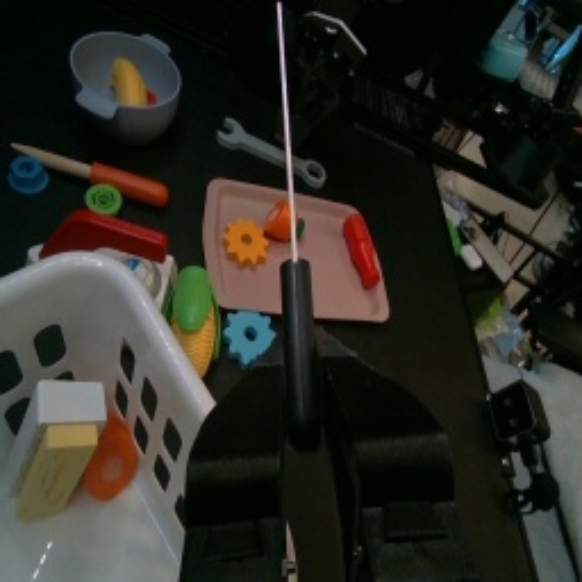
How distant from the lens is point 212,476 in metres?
0.07

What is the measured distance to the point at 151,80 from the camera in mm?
407

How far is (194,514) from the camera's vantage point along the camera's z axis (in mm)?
71

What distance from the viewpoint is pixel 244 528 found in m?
0.07

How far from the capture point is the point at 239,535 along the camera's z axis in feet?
0.23

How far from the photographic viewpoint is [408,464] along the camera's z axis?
2.85 inches

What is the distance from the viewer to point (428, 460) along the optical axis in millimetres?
73
